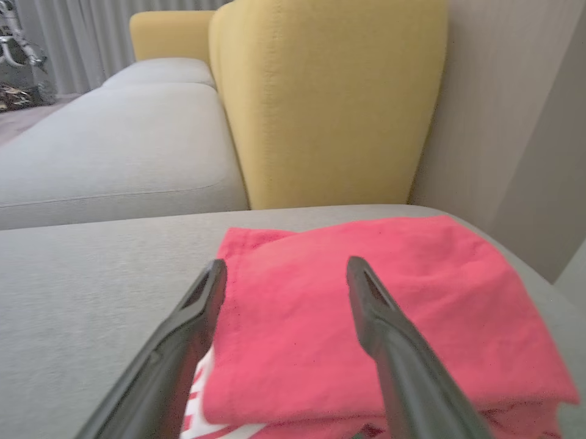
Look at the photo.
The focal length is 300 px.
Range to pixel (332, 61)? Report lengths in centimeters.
43.3
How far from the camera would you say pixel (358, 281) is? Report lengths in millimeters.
96
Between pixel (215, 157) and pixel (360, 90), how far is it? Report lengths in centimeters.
32.7
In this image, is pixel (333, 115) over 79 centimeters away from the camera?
no
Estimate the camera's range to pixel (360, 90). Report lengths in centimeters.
45.8
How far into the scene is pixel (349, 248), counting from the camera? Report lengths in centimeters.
19.7
